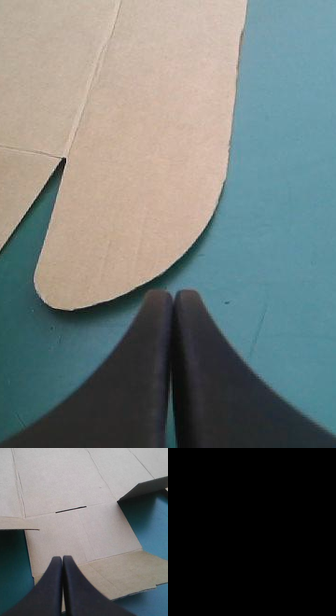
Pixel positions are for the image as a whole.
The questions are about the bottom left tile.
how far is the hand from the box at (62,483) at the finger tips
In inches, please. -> 10.3 in.
